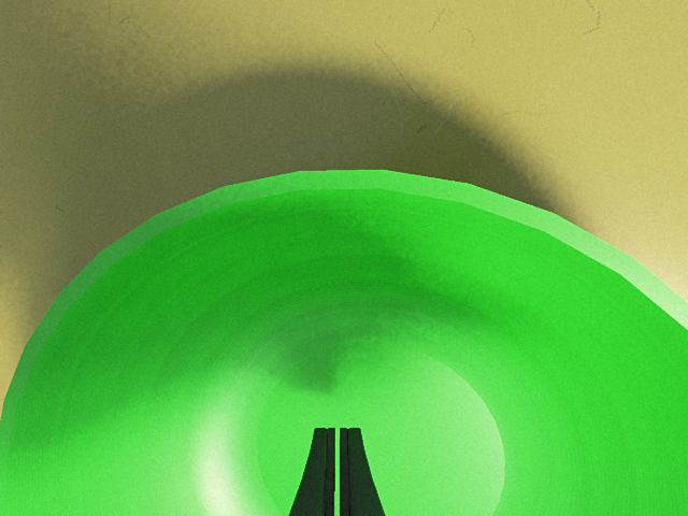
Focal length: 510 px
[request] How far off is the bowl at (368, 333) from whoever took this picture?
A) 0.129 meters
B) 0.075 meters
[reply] A)
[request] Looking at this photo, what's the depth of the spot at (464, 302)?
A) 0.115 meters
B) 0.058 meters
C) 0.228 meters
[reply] A)
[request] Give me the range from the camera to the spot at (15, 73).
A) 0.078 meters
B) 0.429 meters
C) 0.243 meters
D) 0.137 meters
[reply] D)
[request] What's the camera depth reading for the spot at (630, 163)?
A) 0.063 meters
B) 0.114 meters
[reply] B)
